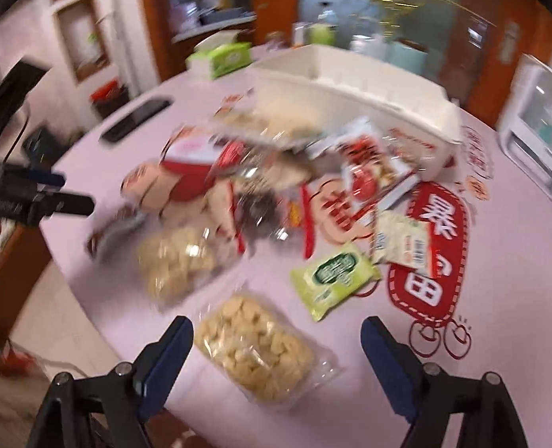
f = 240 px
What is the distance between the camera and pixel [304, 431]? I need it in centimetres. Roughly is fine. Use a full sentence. In camera coordinates, pixel [304, 431] has a depth of 14 centimetres.
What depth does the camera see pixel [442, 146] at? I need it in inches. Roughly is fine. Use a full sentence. The camera sees pixel [442, 146] at a depth of 9 inches.
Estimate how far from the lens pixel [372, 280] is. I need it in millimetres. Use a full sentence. Along the camera's viewing axis, pixel [372, 280] is 210 millimetres out.
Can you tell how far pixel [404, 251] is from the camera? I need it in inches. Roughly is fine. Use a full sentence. Along the camera's viewing axis, pixel [404, 251] is 8 inches out.
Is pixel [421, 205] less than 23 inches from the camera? Yes
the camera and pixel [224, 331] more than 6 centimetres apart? Yes
